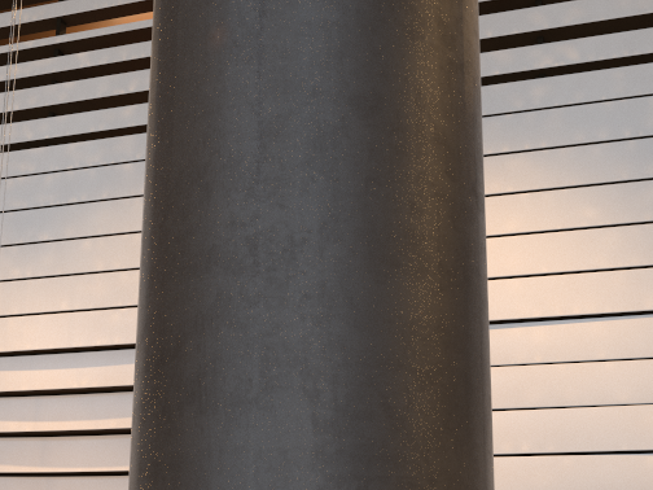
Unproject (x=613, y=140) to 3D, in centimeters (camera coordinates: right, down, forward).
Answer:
(114, -41, 483)

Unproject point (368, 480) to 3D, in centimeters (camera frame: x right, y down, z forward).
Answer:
(4, 21, 101)

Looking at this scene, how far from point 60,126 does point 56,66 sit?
0.34 meters

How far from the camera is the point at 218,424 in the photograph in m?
1.04

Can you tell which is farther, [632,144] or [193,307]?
[632,144]

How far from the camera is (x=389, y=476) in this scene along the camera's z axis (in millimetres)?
1023

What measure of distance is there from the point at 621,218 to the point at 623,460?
958 mm

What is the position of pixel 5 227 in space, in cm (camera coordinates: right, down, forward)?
(-156, -9, 546)

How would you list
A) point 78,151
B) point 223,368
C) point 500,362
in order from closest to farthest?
1. point 223,368
2. point 500,362
3. point 78,151

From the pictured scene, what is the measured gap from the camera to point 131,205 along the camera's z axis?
17.4ft

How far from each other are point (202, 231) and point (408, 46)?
28 cm

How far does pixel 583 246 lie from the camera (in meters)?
4.69

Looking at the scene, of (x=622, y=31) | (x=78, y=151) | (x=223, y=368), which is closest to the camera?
(x=223, y=368)

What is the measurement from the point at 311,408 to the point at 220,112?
319 millimetres

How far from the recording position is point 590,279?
4.64m

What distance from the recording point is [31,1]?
20.0 feet

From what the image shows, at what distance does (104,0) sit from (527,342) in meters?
2.79

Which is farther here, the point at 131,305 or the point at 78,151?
the point at 78,151

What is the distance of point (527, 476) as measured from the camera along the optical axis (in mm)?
4439

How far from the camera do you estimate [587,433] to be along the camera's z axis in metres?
4.43

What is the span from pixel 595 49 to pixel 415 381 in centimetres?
412

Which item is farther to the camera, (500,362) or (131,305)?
(131,305)

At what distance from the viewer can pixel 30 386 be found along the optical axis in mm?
5201
